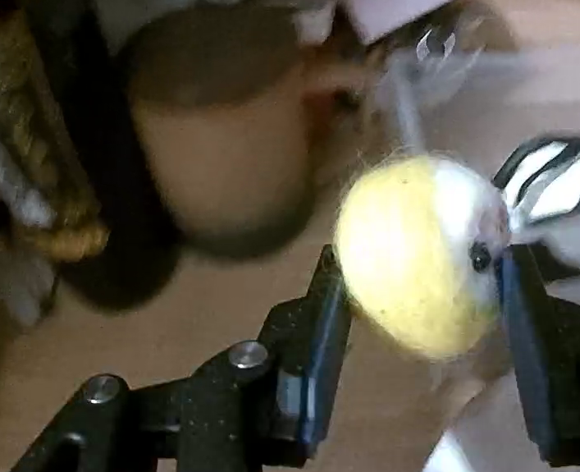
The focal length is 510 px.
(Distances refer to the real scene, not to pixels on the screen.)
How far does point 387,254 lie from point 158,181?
0.17 metres

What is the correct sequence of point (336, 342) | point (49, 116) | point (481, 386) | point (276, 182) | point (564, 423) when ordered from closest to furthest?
1. point (564, 423)
2. point (336, 342)
3. point (49, 116)
4. point (481, 386)
5. point (276, 182)

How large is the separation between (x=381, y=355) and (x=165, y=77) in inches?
5.95

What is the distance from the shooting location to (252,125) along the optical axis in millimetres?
217

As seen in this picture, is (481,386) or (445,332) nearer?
(445,332)

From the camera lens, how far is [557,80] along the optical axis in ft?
0.86

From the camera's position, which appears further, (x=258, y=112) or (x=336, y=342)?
(x=258, y=112)

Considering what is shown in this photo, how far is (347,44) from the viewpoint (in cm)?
29.9

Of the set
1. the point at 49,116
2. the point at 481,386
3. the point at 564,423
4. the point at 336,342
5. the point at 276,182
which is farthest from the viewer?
the point at 276,182

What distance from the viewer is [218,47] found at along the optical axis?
0.20 meters

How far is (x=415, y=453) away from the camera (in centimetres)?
19.1

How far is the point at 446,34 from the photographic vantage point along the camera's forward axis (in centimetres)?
29.3

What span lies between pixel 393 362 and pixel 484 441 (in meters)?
0.07

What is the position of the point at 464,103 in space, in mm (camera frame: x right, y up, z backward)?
(104, 79, -281)

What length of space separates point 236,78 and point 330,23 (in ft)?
0.34

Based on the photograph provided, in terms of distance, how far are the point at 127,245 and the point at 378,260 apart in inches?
6.83

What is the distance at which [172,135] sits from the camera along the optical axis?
0.22 metres

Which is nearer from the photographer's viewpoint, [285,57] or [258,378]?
[258,378]

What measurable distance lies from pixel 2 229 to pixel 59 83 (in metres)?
0.16

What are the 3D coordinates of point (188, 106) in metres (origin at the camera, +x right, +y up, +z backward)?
(-0.044, 0.052, -0.204)

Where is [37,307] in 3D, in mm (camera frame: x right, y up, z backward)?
(-145, -46, -259)

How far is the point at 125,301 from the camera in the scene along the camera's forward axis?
0.844 ft

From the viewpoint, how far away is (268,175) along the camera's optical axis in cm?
24.2
